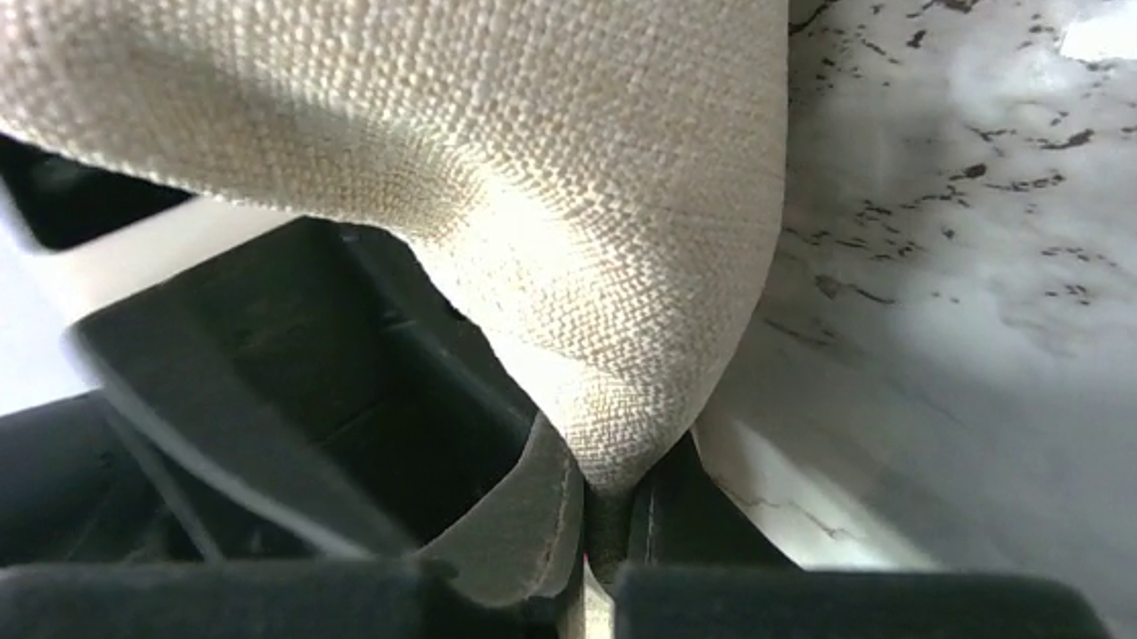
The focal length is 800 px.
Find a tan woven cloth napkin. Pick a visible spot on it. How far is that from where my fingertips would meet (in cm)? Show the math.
Where the fingertips would meet: at (625, 418), depth ~ 14.9 cm
Tan woven cloth napkin: at (492, 37), depth ~ 7.1 cm
Forward = object depth - fingertip depth = 7.1 - 14.9 = -7.8 cm
Right of the fingertips ~ -0.9 cm
Down from the fingertips ~ -4.4 cm
Total distance = sqrt(forward**2 + right**2 + down**2) = sqrt((-7.8)**2 + (-0.9)**2 + (-4.4)**2) = 9.0 cm
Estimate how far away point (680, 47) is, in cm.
7.6
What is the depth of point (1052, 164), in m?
0.067
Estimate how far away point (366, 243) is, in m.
0.170
